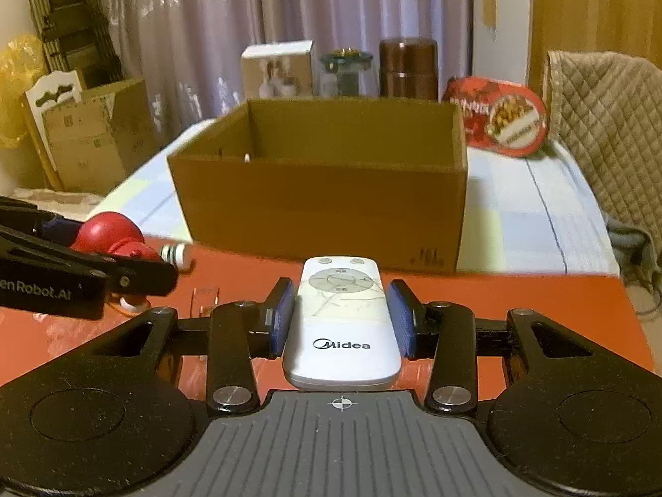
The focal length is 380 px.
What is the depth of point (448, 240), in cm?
36.6
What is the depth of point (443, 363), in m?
0.068
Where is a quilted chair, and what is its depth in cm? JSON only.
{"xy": [628, 122], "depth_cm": 59.9}
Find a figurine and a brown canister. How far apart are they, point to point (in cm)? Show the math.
Figurine: at (109, 237), depth ≈ 18.1 cm
Brown canister: at (408, 69), depth ≈ 62.5 cm
Gap across the image ≈ 34.9 cm
Depth gap = 62.5 - 18.1 = 44.4 cm
Distance = √(gap across the image² + depth gap²) = √(34.9² + 44.4²) = 56.5 cm
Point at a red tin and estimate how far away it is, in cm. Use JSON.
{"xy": [498, 122], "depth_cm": 61.8}
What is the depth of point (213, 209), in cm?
42.3
